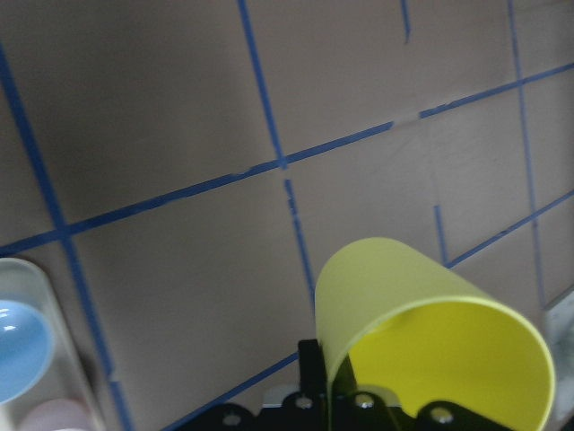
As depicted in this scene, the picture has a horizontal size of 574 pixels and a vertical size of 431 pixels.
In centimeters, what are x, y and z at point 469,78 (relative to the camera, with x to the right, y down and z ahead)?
(28.6, -22.0, 65.9)

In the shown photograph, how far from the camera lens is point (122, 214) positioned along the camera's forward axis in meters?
0.413

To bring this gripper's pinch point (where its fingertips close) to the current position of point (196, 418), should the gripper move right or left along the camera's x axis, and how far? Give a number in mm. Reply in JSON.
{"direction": "left", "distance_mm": 36}

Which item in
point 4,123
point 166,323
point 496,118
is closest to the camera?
point 4,123

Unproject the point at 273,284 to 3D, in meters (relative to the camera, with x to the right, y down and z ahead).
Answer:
(-0.019, 0.081, 0.505)

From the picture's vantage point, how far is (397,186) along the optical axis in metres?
0.597

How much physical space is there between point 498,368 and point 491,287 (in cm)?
64.0

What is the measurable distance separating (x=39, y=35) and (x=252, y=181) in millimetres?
244

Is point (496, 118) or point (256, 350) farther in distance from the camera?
point (496, 118)

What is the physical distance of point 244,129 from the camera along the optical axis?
47.2cm

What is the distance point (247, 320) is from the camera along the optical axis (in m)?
0.490

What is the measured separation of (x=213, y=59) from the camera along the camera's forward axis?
17.67 inches

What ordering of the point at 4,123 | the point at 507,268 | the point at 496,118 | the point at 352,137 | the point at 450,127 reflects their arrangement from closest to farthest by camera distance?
the point at 4,123
the point at 352,137
the point at 450,127
the point at 496,118
the point at 507,268

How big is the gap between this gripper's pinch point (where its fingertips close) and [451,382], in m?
0.055

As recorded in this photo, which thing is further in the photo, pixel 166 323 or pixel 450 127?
pixel 450 127

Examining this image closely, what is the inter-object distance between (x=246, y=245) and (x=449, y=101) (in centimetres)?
39.7

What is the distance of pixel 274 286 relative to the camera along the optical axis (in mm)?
505

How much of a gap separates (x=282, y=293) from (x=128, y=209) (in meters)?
0.206

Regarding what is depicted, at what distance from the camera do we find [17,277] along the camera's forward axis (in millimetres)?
367

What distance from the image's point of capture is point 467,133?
66.7cm

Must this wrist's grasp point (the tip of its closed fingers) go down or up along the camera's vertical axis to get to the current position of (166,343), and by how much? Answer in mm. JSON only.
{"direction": "down", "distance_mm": 77}

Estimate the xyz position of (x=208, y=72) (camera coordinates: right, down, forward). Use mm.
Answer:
(-87, -156, 447)

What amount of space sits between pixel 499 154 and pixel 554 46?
0.261m

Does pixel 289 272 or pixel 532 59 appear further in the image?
pixel 532 59

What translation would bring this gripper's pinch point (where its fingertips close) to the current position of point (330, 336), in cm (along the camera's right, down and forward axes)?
(0.1, -1.8, -2.1)

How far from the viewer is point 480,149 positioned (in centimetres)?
68.5

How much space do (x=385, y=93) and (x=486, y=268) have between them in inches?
14.17
